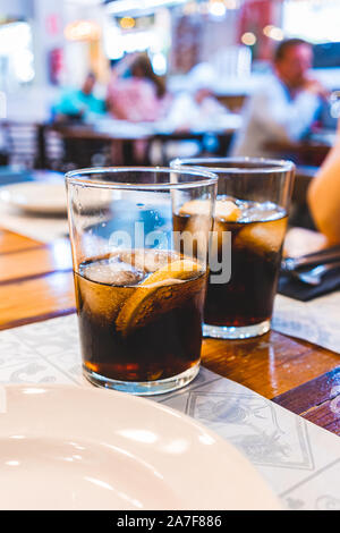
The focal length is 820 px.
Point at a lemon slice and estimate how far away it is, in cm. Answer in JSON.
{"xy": [158, 294], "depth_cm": 44.6}
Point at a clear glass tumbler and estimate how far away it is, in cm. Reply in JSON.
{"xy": [138, 275], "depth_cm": 45.0}
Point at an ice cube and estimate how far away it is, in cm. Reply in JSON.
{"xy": [112, 272], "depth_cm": 45.7}
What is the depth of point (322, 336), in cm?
54.4
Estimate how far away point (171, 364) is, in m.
0.46
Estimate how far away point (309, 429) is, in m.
0.43
